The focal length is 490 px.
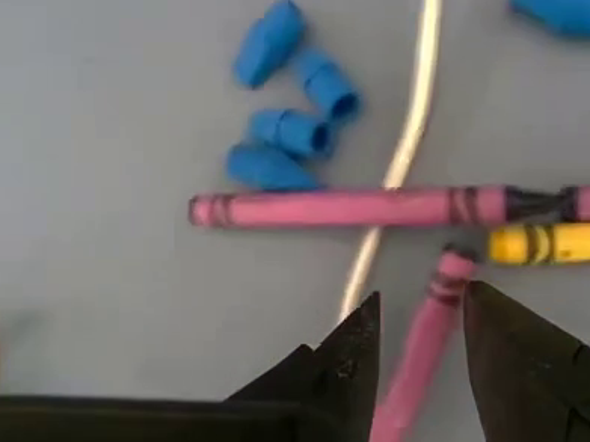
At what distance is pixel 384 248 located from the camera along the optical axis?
120 millimetres

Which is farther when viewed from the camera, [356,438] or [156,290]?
[156,290]

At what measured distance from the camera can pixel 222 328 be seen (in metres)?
0.13

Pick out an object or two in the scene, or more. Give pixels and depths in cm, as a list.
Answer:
- longer pink crayon (347, 208): 11.2 cm

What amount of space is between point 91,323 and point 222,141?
6.4 cm

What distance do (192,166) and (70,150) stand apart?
0.04m

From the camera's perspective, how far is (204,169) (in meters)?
0.14

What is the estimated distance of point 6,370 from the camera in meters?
0.15

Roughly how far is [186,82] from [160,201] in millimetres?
35

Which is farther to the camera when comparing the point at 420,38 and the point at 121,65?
the point at 121,65

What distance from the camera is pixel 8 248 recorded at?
0.524 ft

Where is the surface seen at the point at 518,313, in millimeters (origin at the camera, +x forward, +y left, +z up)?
(84, -41, -17)

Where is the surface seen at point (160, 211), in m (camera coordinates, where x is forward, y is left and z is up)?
(0.143, 0.037, 0.003)

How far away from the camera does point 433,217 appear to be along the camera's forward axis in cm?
10.4

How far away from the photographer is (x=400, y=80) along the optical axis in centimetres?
12.2

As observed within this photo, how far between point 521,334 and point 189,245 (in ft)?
0.30

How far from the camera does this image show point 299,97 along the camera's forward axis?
5.16 inches

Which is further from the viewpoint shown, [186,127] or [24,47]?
[24,47]
